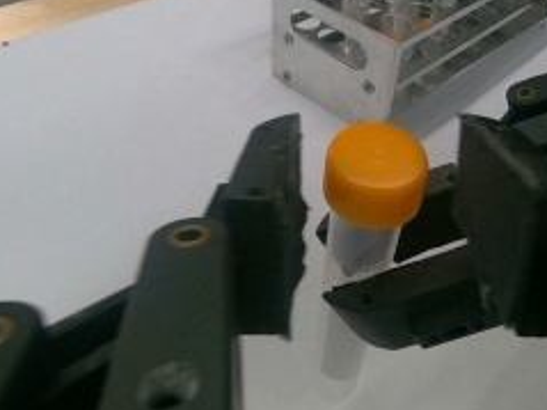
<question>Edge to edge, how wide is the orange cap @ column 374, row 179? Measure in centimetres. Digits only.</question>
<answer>1.8</answer>
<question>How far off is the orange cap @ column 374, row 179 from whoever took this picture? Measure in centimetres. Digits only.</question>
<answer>8.9</answer>
